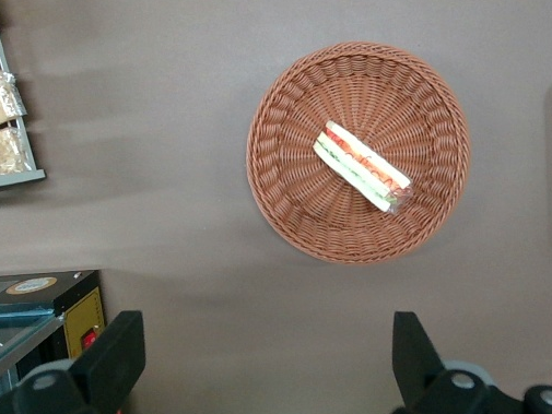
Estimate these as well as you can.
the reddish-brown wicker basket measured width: 290 millimetres
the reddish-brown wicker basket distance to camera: 586 millimetres
